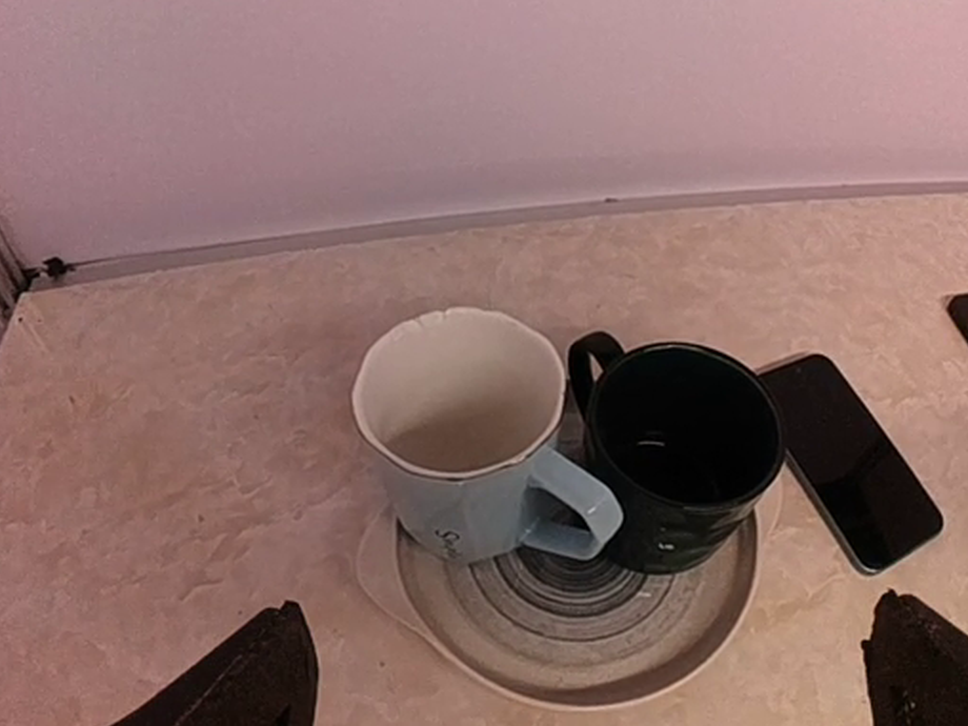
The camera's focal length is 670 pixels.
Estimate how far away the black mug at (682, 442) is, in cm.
32.1
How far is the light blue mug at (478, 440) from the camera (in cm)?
29.3
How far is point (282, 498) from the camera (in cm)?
34.1
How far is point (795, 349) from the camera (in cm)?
45.0
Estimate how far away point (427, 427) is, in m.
0.303
